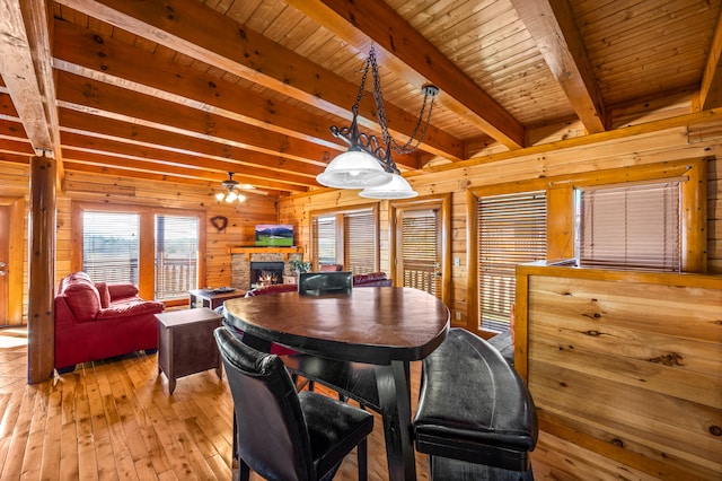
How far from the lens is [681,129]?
270 centimetres

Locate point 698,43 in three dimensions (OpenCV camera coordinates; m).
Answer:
(2.21, -1.29, 2.06)

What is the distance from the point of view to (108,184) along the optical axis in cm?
553

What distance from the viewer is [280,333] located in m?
1.14

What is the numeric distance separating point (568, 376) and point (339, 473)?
1.51 metres

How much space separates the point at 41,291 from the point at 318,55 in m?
3.35

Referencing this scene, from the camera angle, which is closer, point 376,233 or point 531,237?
point 531,237

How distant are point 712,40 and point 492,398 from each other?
2712 mm

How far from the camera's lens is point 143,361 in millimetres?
3484

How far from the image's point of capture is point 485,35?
2002 millimetres

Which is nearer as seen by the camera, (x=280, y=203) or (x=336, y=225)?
(x=336, y=225)

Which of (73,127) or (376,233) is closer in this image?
(73,127)

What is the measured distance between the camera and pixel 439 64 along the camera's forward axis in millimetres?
2174

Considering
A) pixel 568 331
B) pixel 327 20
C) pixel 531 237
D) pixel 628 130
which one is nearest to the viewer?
pixel 327 20

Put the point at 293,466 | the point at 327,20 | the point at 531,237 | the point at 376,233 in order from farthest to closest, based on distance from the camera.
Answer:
the point at 376,233 > the point at 531,237 > the point at 327,20 > the point at 293,466

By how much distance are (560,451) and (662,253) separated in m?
1.96

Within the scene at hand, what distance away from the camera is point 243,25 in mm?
1921

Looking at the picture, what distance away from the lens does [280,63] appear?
2.12 meters

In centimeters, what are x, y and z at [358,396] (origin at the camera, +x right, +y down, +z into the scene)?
(-1, 76, 153)

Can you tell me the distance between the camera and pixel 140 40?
2096 mm

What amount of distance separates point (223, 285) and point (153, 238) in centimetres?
160

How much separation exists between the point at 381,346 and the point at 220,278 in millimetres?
6558

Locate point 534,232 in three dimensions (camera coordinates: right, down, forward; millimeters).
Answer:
(1948, -95, 3545)
